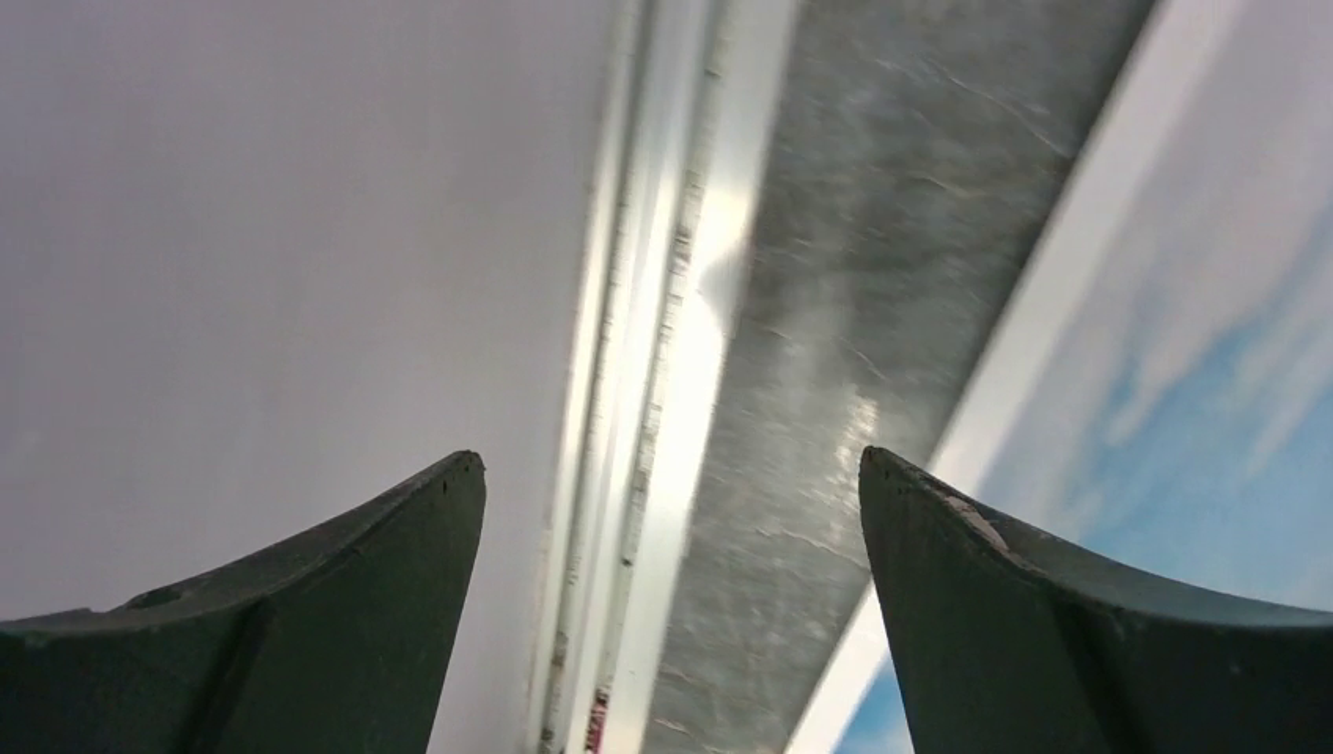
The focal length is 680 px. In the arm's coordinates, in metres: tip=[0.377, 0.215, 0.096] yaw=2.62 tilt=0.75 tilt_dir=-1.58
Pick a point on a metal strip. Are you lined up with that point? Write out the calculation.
Metal strip: at (761, 58)
Going straight down, the gripper lands at: (777, 376)
Error right in the picture ≈ -0.008 m
Error up in the picture ≈ 0.099 m
Picture right, in the arm's axes = (cos(yaw), sin(yaw)) = (cos(2.62), sin(2.62)) = (-0.867, 0.498)
Picture up, in the arm's axes = (-sin(yaw), cos(yaw)) = (-0.498, -0.867)
Move = error right × picture right + error up × picture up = -0.008 × (-0.867, 0.498) + 0.099 × (-0.498, -0.867) = (-0.042, -0.090) m
Goal = tip + move = (0.377, 0.215) + (-0.042, -0.090) = (0.335, 0.125) m
Length of the move = √((-0.042)² + (-0.090)²) = 0.099 m
Lined up (within 0.02 m)? 0.099 ≥ 0.02, so no
